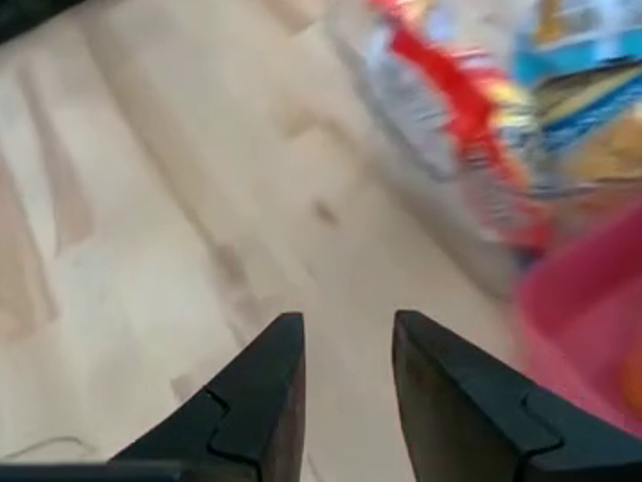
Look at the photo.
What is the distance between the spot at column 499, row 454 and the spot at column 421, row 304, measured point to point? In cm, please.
26 cm or so.

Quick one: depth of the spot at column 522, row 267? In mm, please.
About 312 mm from the camera.

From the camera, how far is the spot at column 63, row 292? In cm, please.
Around 37 cm.

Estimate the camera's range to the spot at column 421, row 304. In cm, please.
Looks like 32 cm.

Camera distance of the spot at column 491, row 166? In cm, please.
Approximately 26 cm.

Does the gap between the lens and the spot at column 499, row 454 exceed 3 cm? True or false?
True.

